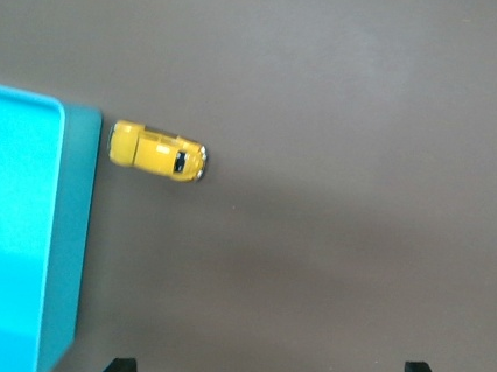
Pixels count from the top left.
Seen through the front of a slide of this image, which side holds the car @ x=158, y=151, right or left?
[1] right [2] left
Answer: 2
Suppose you trimmed away the right half of the picture. Would most of the car @ x=158, y=151 remain?
[1] yes [2] no
Answer: 1
